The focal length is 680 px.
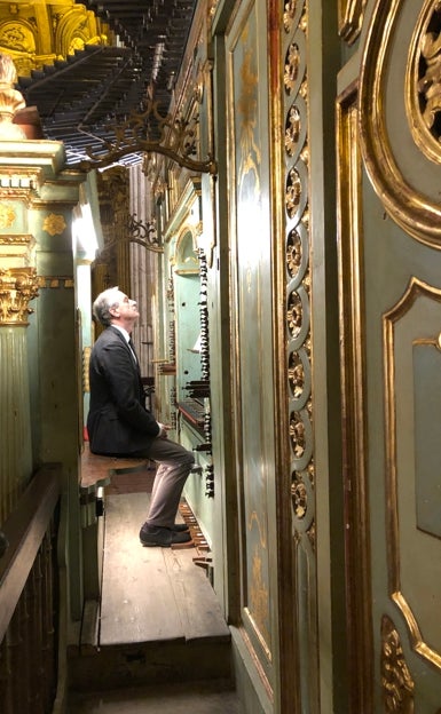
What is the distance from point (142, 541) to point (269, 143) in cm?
324

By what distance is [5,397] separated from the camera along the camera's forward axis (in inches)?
121

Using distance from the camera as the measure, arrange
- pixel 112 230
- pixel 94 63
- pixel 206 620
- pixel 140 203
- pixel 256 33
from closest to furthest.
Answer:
pixel 256 33 → pixel 206 620 → pixel 94 63 → pixel 140 203 → pixel 112 230

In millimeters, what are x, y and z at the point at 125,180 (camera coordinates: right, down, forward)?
(-2238, -4165, 16016)

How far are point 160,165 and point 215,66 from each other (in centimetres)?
441

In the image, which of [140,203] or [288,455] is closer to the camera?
[288,455]

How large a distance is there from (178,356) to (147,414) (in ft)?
6.70

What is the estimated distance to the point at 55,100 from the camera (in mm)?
6863

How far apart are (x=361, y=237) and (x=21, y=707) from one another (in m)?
1.72

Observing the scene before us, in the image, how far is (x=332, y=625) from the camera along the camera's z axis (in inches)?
71.2

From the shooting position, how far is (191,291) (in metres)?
6.34

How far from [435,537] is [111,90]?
6.14 metres

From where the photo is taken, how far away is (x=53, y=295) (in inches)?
141

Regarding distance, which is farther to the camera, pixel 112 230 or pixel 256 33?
pixel 112 230

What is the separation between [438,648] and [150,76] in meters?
5.67

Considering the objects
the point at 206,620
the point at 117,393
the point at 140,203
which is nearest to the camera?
the point at 206,620

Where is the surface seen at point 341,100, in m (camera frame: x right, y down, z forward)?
(0.29, -0.62, 1.65)

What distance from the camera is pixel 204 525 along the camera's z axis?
4965 millimetres

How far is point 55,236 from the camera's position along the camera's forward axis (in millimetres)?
3543

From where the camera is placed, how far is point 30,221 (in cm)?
352

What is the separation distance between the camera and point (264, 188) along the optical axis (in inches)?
97.6

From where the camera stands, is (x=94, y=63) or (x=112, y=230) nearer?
(x=94, y=63)

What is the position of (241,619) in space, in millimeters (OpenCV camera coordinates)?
(102, 1302, 3369)
